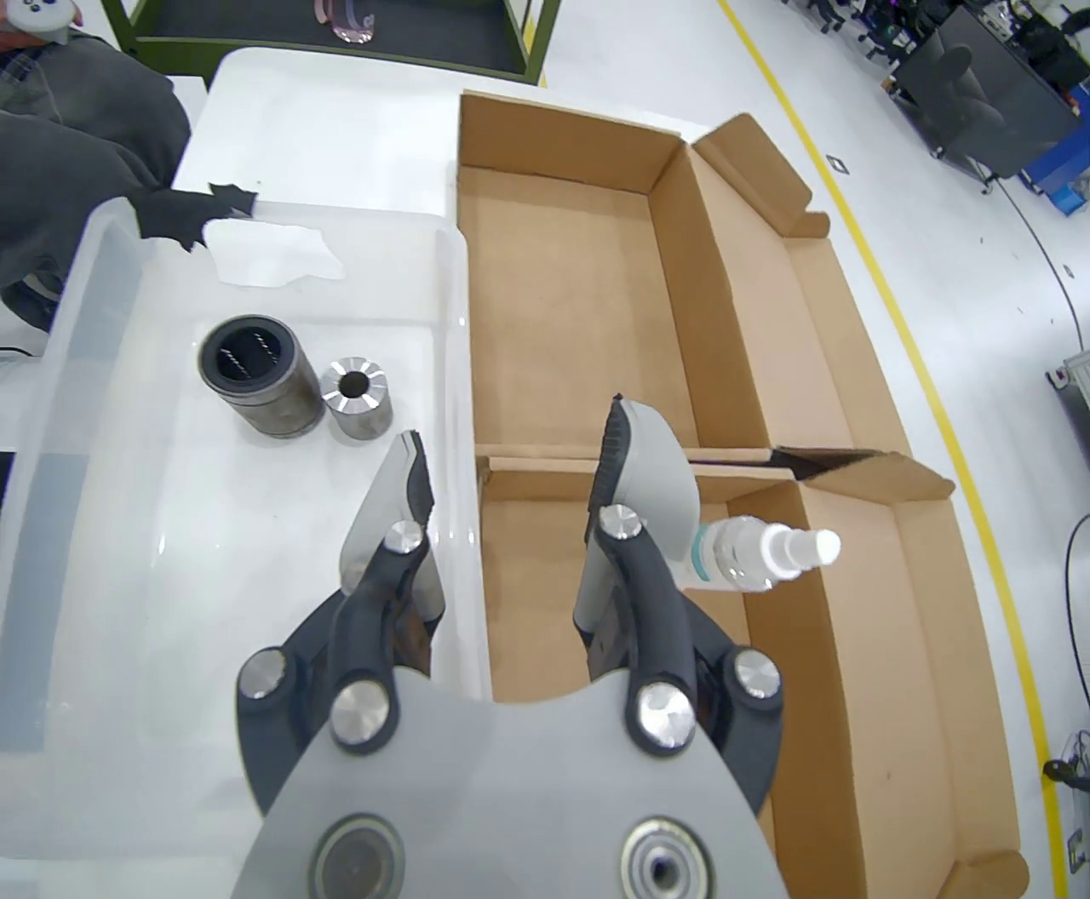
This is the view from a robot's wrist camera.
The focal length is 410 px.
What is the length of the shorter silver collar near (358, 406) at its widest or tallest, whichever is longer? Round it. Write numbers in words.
six centimetres
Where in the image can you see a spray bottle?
(759, 559)
